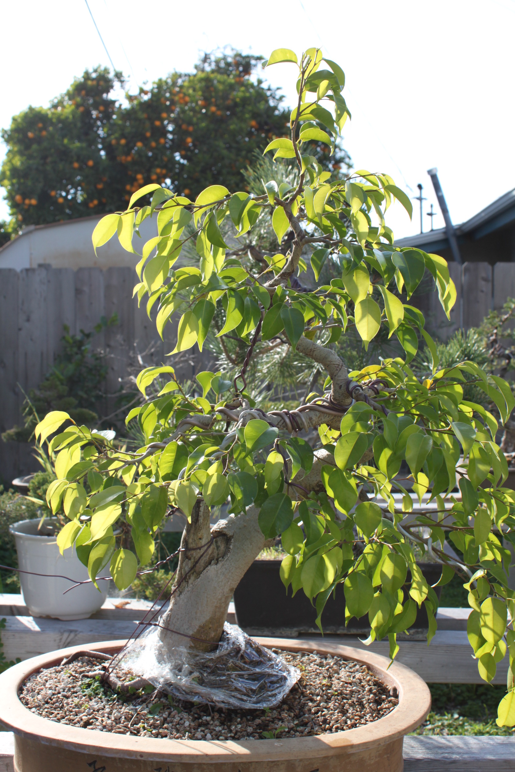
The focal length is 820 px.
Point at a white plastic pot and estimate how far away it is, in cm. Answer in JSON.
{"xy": [54, 586], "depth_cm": 152.8}
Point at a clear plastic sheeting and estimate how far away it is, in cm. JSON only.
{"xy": [214, 671], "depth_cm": 106.5}
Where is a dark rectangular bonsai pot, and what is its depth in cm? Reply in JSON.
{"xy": [299, 610], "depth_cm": 151.5}
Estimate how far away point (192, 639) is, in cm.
106.4
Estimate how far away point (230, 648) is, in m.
1.089
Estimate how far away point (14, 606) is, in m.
1.615
